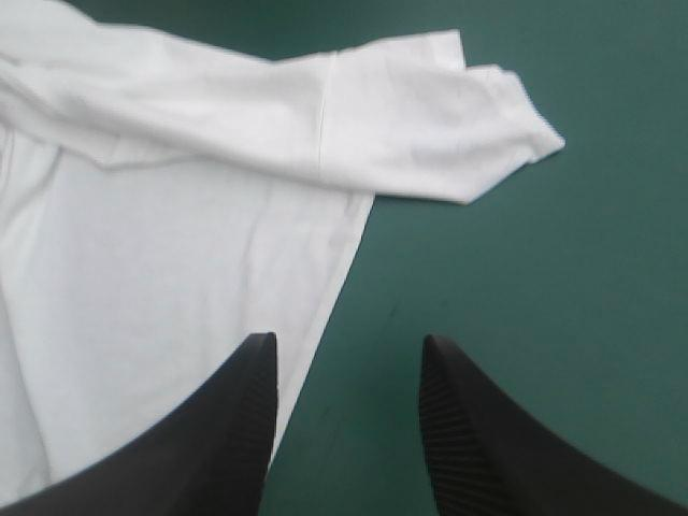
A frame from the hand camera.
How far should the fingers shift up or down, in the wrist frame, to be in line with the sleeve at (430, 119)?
Up: 0.4 inches.
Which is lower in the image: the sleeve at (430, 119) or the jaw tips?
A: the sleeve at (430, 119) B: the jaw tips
B
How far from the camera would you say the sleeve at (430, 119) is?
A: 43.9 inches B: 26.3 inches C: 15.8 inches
C
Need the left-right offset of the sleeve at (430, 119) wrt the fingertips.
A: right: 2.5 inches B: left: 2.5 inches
A
